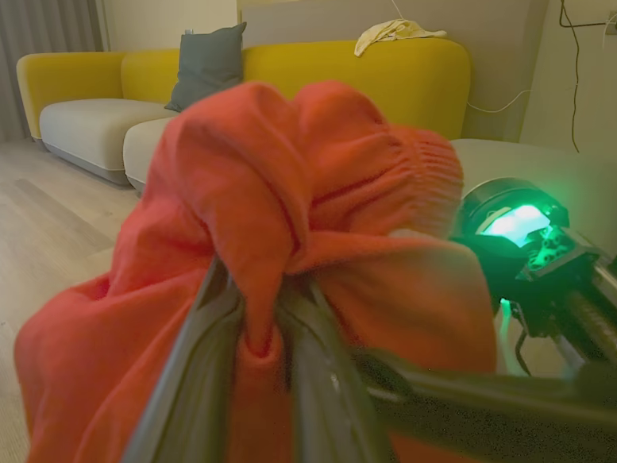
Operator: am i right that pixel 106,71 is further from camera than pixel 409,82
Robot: yes
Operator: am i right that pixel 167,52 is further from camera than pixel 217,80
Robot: yes
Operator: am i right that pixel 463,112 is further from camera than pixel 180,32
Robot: no
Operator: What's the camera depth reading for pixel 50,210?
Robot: Close to 1.58 metres.
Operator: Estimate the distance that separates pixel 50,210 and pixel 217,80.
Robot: About 0.95 metres, straight-line.
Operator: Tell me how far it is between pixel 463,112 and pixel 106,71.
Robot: It comes to 2.33 metres.
